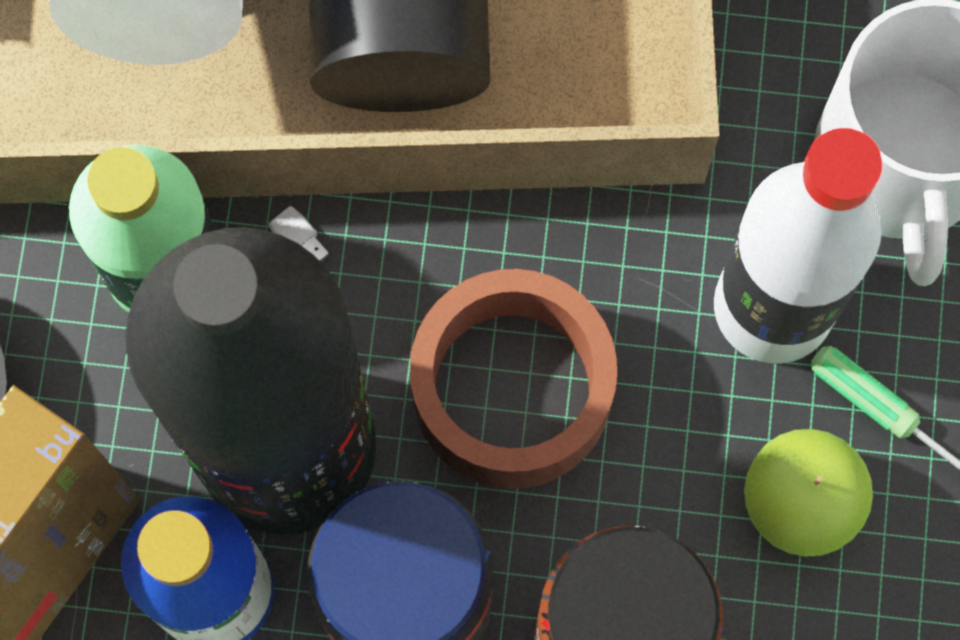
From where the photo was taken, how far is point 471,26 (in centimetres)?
110.8

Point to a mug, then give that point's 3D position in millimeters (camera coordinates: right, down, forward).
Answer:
(908, 123), at (216, -99, 1169)

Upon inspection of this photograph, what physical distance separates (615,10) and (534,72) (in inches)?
2.10

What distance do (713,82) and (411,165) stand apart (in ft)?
0.49

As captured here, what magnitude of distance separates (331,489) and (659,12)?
31.3cm

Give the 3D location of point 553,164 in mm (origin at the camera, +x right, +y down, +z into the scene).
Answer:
(36, -76, 1128)

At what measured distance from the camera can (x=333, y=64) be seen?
1.10m

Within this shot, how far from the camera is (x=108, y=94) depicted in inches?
46.24

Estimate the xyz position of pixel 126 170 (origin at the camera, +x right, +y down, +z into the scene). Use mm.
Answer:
(-156, -66, 1020)

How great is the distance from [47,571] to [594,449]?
271 mm

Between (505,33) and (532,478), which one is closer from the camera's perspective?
(532,478)

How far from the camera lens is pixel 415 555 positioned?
3.306ft

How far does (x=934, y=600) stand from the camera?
1.12 m

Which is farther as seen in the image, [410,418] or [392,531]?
[410,418]

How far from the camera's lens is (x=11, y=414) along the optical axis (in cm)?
96.8

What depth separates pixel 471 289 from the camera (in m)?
1.10

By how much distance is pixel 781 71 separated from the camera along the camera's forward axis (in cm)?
118.0

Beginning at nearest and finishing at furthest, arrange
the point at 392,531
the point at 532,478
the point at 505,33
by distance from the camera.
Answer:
the point at 392,531
the point at 532,478
the point at 505,33
